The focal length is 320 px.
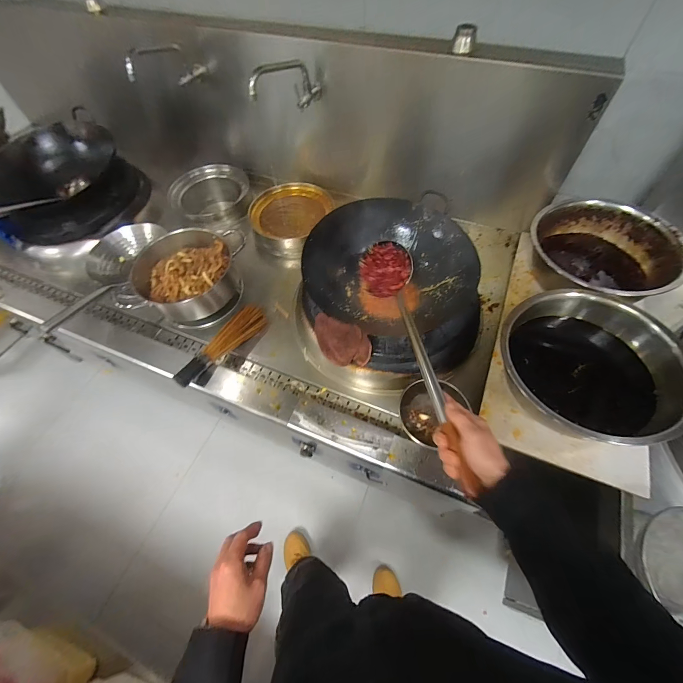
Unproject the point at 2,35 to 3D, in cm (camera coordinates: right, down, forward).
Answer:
(-141.9, -128.2, 135.7)

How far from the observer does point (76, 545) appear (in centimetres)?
140.5

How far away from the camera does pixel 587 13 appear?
103.0 centimetres

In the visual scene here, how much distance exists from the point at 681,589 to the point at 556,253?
896 millimetres

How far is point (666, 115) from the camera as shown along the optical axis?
3.327 ft

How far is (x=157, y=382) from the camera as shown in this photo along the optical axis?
1.62 m

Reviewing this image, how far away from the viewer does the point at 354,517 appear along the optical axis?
4.457 feet

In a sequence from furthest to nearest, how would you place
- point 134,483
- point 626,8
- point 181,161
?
1. point 181,161
2. point 134,483
3. point 626,8

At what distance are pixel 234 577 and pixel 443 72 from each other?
1.86 metres

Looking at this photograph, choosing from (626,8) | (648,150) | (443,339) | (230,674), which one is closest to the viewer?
(230,674)

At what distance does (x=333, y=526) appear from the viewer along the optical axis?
138.4 cm

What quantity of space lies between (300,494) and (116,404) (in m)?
1.07

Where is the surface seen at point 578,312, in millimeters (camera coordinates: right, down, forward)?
(537, -66, 736)

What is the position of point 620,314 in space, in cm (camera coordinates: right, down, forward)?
(60.9, -5.8, 70.7)

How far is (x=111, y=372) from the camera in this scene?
1679 mm

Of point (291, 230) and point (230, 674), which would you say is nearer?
point (230, 674)

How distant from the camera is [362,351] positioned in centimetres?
75.2

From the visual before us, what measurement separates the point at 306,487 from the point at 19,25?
2.30 m

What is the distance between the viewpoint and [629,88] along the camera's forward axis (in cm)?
106.7

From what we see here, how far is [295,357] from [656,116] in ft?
4.53

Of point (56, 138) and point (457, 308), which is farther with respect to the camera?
point (56, 138)

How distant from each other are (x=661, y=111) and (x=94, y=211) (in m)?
1.89

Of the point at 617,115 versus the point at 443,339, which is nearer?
the point at 443,339
